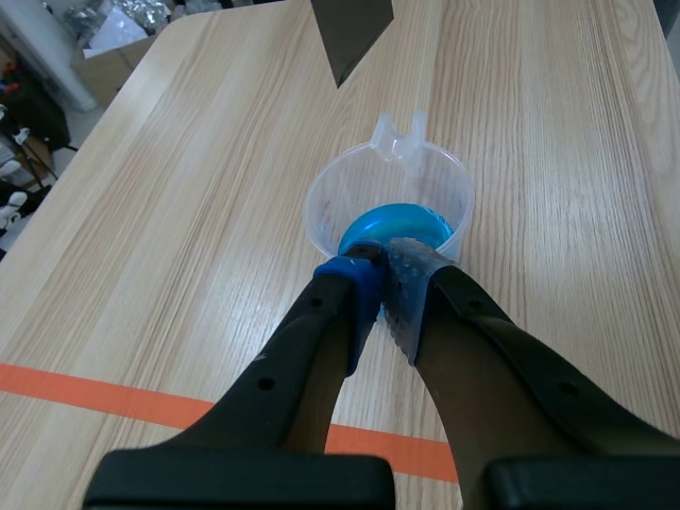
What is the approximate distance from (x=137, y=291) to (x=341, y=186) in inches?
7.96

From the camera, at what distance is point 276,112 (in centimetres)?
43.7

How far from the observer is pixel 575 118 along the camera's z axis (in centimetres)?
34.4

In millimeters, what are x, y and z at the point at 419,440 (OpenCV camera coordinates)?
(43, 102, 238)

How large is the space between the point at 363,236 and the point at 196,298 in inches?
5.69

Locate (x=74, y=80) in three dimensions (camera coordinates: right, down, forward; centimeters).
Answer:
(-126.9, -86.2, 195.1)

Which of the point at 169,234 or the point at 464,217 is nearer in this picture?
the point at 464,217

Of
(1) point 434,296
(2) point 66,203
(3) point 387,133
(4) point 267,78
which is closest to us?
(1) point 434,296

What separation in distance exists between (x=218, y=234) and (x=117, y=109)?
0.930 feet

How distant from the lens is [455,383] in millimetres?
93

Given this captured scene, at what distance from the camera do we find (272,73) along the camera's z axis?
1.573 feet

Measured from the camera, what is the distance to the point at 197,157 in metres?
0.425

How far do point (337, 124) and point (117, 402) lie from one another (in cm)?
30.1

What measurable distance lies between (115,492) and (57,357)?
0.352 m

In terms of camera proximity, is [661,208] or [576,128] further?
[576,128]

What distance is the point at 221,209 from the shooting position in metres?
0.376

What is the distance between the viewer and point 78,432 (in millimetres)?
287

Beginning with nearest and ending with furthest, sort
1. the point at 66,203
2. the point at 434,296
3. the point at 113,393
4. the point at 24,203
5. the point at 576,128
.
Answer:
1. the point at 434,296
2. the point at 113,393
3. the point at 576,128
4. the point at 66,203
5. the point at 24,203

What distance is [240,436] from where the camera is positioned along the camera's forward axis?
0.193 ft

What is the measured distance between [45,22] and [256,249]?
2.188 meters

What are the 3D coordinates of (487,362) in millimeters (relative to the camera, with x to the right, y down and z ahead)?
(27, 19, 79)

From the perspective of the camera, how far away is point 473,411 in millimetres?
85

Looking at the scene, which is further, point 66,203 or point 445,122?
point 66,203
